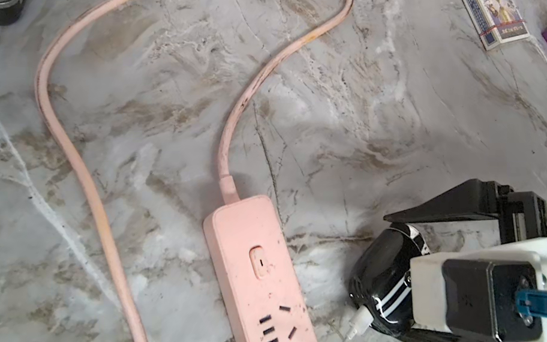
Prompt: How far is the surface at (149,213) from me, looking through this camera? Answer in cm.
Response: 25.9

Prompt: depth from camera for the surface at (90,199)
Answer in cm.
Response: 23.3

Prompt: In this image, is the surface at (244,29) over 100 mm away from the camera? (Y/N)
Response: Y

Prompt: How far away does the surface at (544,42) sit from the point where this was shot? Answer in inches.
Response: 20.5

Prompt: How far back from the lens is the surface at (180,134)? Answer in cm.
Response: 27.9

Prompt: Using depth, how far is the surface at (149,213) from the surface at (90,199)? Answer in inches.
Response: 1.5

